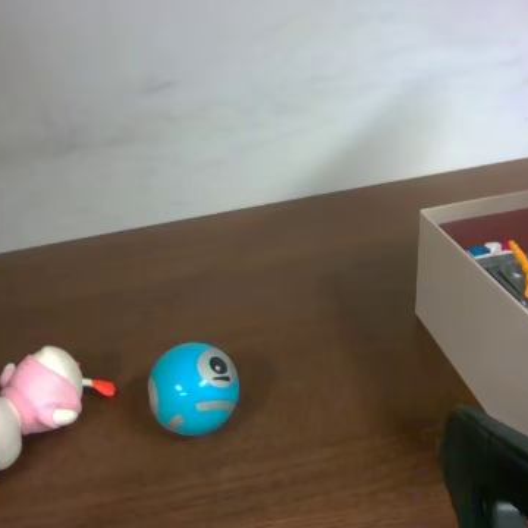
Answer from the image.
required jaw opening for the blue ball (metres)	0.057
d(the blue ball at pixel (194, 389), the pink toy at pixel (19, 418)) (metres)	0.125
